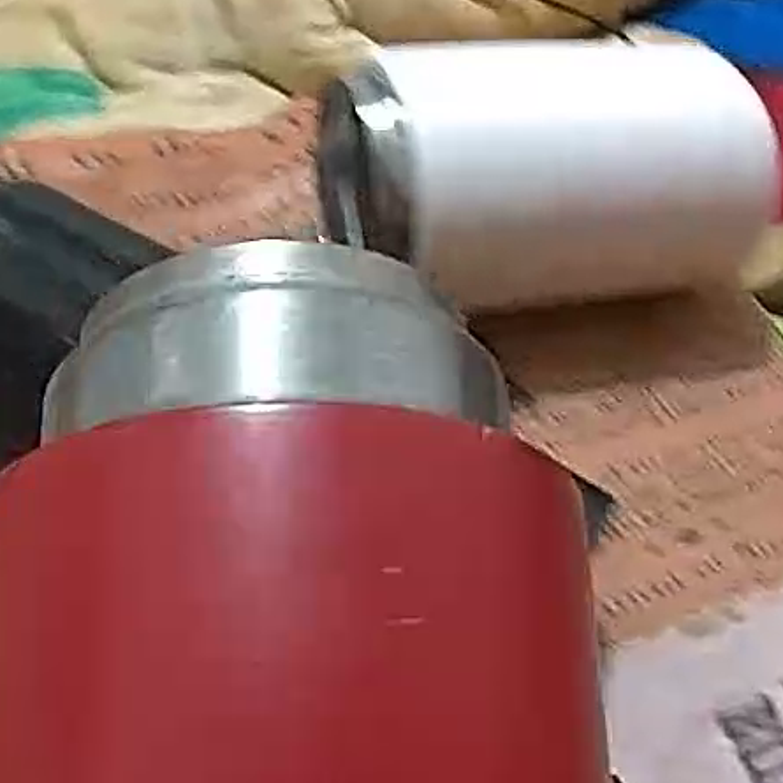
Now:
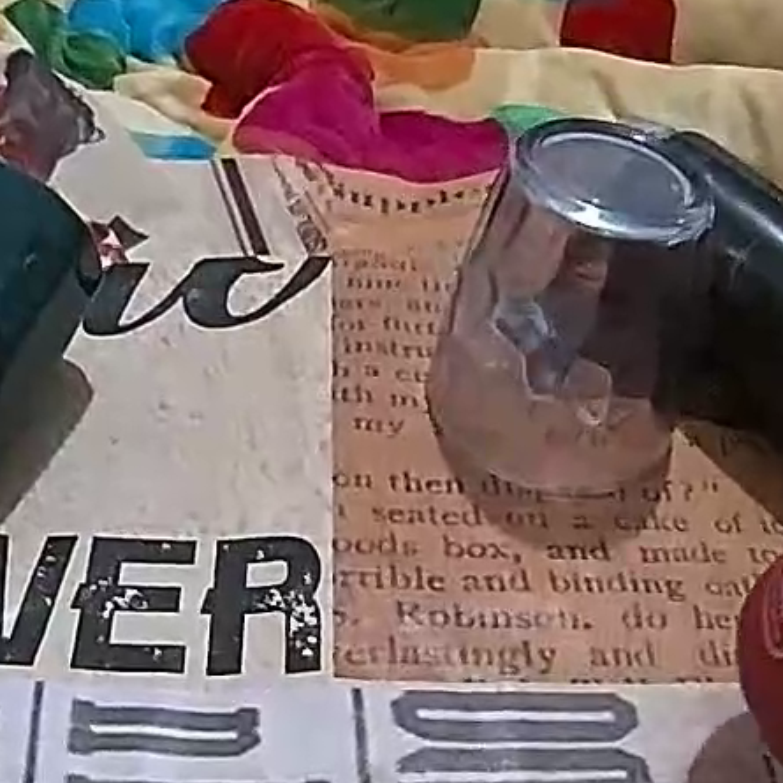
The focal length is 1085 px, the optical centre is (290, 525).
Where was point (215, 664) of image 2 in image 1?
out of view
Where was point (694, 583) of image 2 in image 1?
hidden
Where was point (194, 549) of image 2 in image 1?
out of view
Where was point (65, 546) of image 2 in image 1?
out of view
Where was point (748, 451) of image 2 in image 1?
hidden
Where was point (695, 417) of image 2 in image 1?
hidden
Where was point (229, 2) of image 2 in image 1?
out of view
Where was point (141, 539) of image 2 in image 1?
out of view
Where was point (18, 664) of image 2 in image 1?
out of view
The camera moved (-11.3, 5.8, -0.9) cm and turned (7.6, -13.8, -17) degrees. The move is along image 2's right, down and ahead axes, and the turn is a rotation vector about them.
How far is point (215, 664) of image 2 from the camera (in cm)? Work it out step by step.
Same point in image 1: out of view, so can't triangulate
Depth: about 25.0 cm
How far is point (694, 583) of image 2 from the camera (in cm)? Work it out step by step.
Same point in image 1: hidden, so can't triangulate
Depth: about 26.9 cm
